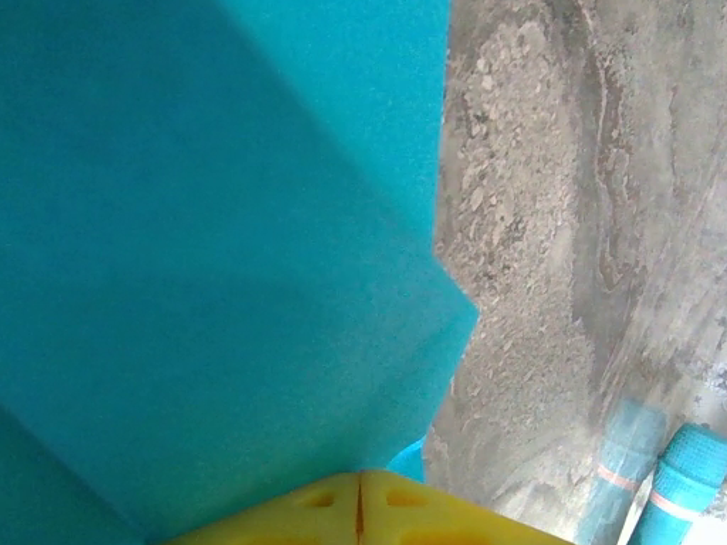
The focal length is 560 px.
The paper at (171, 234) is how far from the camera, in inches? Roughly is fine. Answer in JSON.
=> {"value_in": 2}
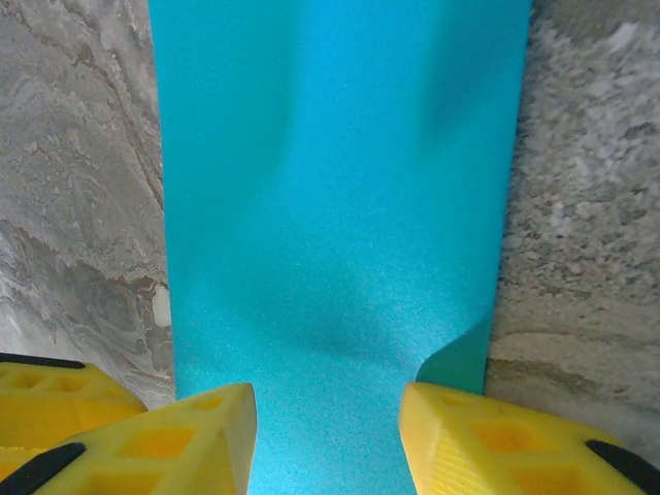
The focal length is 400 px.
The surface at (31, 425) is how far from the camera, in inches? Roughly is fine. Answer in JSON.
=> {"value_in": 5}
